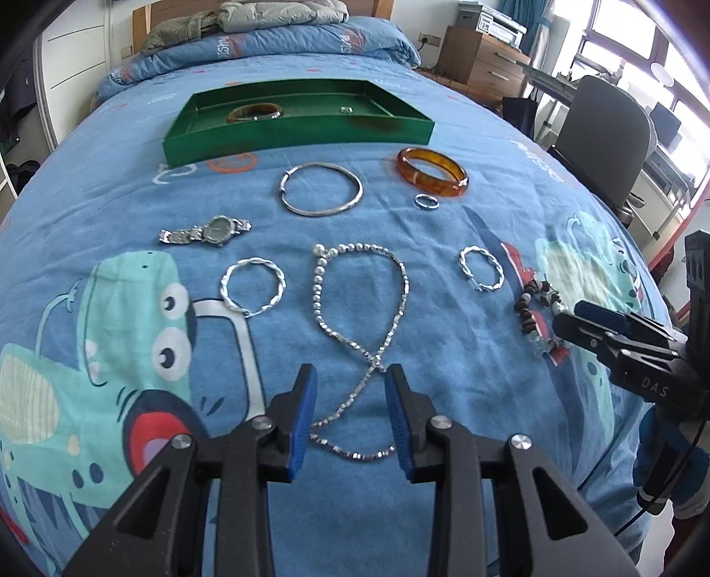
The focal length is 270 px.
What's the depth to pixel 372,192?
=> 213 mm
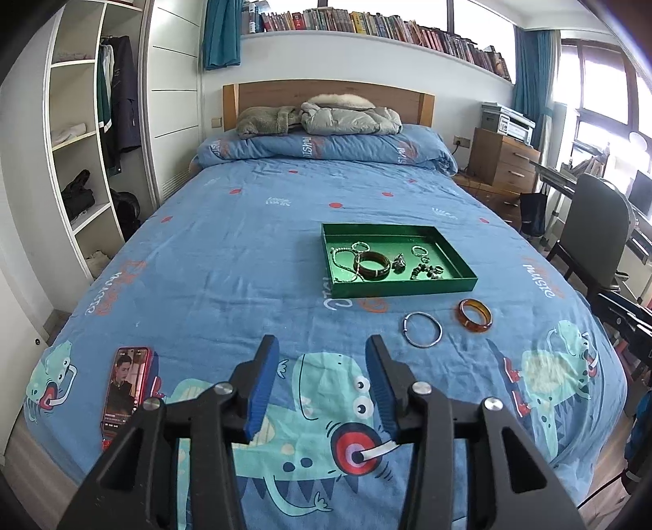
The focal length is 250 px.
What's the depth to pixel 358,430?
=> 261 mm
